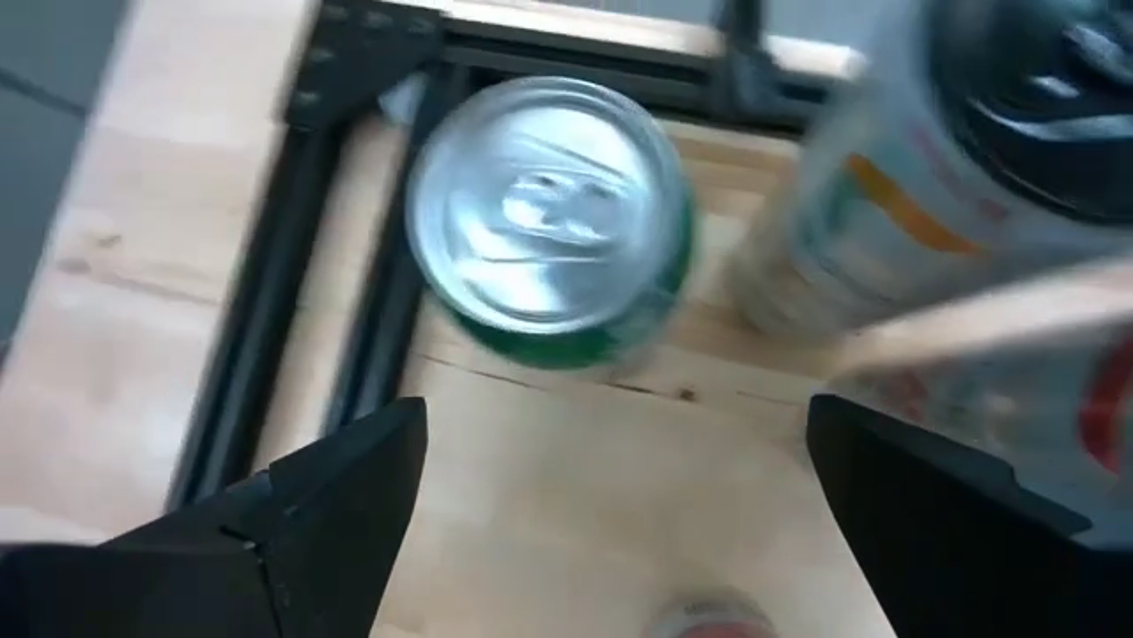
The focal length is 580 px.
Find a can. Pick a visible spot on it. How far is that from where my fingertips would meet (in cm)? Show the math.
Where the fingertips would meet: at (623, 424), depth ≈ 11.0 cm
Can: at (549, 222), depth ≈ 13.0 cm
Forward = object depth − fingertip depth = 13.0 − 11.0 = 2.0 cm
Right of the fingertips ≈ -1.5 cm
Down from the fingertips ≈ -4.2 cm
Straight-line distance = √(forward² + right² + down²) = √(2.0² + (-1.5)² + (-4.2)²) = 4.9 cm
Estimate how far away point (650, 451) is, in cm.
23.3
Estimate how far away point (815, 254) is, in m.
0.146
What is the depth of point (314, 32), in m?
0.255
